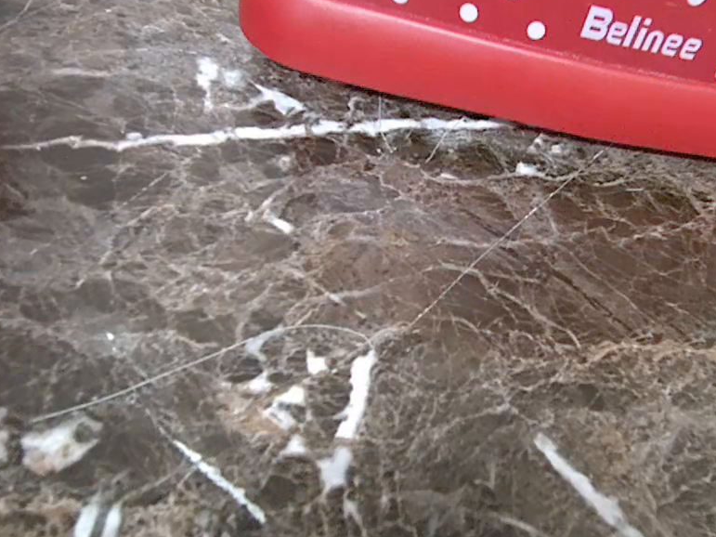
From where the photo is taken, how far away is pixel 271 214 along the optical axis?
0.217 m

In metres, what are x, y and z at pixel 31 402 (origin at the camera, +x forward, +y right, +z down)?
(0.178, -0.080, 0.032)

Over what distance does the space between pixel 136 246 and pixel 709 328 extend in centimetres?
19.1

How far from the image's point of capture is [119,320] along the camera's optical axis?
0.193m

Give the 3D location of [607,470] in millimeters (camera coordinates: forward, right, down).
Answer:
(173, 74, 55)

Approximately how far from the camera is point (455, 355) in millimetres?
192

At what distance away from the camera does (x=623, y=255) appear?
218mm

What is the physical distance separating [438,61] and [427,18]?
0.015 metres

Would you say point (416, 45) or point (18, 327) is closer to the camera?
point (18, 327)

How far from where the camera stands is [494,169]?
23.6 centimetres

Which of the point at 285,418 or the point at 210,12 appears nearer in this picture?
the point at 285,418

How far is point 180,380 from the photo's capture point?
183mm

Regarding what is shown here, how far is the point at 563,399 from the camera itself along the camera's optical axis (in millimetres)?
185

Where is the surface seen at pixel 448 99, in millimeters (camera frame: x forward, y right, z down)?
(234, 36, -60)

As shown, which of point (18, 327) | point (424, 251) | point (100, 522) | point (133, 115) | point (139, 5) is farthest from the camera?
point (139, 5)

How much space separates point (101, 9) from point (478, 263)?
0.574ft

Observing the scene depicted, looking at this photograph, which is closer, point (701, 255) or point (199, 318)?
point (199, 318)

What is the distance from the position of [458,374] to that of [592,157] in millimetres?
115

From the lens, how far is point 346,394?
183 millimetres

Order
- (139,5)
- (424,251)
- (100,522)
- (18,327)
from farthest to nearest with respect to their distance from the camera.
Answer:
(139,5) → (424,251) → (18,327) → (100,522)

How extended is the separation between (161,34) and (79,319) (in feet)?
0.394

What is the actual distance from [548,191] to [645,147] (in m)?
0.047

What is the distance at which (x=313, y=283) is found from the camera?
203 mm
